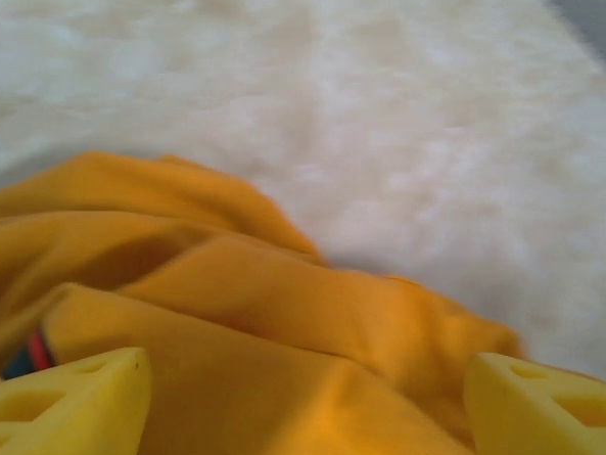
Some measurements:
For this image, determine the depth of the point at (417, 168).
28.0 cm.

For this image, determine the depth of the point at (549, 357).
25.6 cm.

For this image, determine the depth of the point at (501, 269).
27.0 cm.

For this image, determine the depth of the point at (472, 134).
30.8 cm.

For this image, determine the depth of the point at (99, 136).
22.3 cm.

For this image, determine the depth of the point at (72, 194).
17.5 cm.

